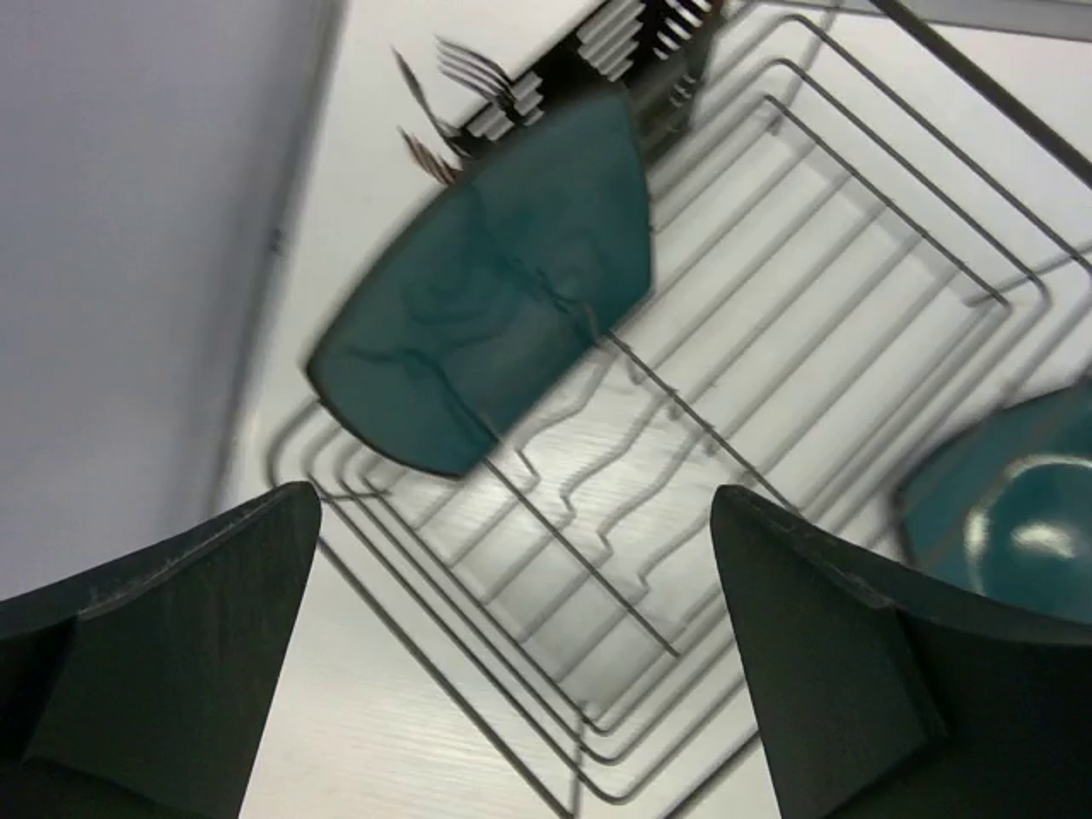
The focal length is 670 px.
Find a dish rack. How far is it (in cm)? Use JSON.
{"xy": [862, 294], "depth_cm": 43.0}
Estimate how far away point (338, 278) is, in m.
0.439
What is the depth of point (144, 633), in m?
0.085
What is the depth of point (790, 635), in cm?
10.5
